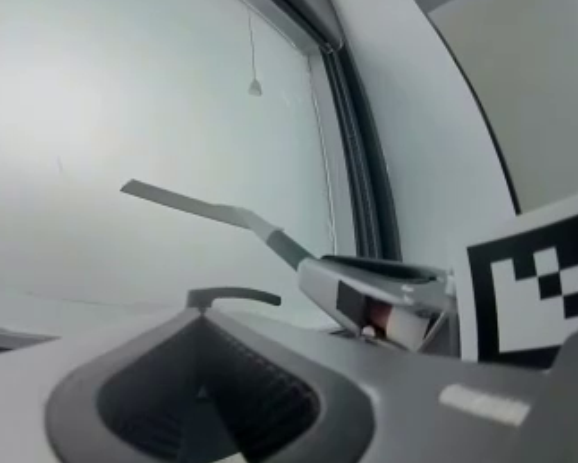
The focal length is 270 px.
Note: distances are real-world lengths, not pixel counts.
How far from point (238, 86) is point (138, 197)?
11.75 inches

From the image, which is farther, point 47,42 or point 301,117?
point 301,117

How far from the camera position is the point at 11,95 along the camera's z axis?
0.140 meters

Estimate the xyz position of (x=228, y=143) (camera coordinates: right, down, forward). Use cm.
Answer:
(-8.7, -13.0, 38.2)

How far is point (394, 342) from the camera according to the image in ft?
0.485

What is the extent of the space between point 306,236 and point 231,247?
0.643ft

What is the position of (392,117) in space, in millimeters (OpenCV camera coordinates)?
(274, -276, 659)

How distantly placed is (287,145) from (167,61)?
11.01 inches

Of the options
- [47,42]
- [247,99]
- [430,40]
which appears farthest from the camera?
[430,40]

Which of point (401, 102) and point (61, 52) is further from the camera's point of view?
point (401, 102)

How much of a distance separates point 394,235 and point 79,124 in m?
0.590

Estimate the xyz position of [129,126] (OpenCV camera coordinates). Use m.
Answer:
(-0.173, -0.117, 0.249)

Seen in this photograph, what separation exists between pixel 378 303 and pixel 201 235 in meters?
0.223

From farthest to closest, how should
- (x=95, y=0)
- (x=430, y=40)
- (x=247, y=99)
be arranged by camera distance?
(x=430, y=40) → (x=247, y=99) → (x=95, y=0)

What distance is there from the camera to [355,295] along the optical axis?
6.40 inches

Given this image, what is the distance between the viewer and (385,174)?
2.079 ft

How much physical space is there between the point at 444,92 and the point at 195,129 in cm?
58.4

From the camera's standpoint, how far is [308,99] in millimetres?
665

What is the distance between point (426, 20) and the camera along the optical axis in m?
0.603

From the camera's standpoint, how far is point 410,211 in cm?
61.3

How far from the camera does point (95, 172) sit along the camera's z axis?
21.2 centimetres

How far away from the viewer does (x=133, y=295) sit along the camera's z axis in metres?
0.232

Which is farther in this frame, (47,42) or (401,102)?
(401,102)
